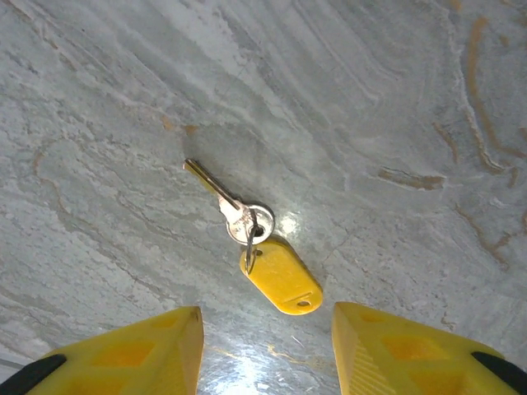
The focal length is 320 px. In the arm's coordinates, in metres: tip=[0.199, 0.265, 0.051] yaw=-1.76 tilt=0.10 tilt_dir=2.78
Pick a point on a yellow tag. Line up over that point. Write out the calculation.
Yellow tag: pixel (282, 277)
Where the gripper would land: (268, 238)
Offset right in the picture ≈ 0.006 m
Offset up in the picture ≈ -0.020 m
Picture right, in the arm's axes = (cos(yaw), sin(yaw)) = (cos(-1.76), sin(-1.76)) = (-0.188, -0.982)
Picture up, in the arm's axes = (-sin(yaw), cos(yaw)) = (0.982, -0.188)
Move = offset right × picture right + offset up × picture up = 0.006 × (-0.188, -0.982) + (-0.020) × (0.982, -0.188) = (-0.021, -0.002) m
Goal = tip + move = (0.199, 0.265) + (-0.021, -0.002) = (0.178, 0.263) m
Distance to move = √((-0.021)² + (-0.002)²) = 0.021 m
Lined up to begin with (within 0.02 m)? 0.021 ≥ 0.02, so no
